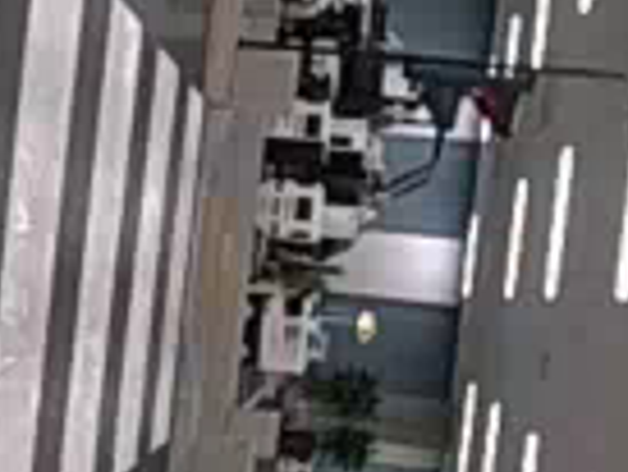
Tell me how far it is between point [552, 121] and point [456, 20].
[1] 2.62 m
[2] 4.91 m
[2] 4.91 m
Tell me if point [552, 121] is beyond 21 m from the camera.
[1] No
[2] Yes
[1] No
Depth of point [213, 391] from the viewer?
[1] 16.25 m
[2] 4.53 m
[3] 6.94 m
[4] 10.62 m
[3] 6.94 m
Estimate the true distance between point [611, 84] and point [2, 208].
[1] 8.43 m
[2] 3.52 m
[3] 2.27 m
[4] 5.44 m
[4] 5.44 m
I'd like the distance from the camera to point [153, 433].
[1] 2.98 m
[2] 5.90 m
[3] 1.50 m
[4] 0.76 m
[2] 5.90 m
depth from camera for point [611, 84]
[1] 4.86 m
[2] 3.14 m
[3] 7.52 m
[3] 7.52 m
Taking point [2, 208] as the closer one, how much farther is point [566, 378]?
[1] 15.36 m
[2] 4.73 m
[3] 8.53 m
[2] 4.73 m
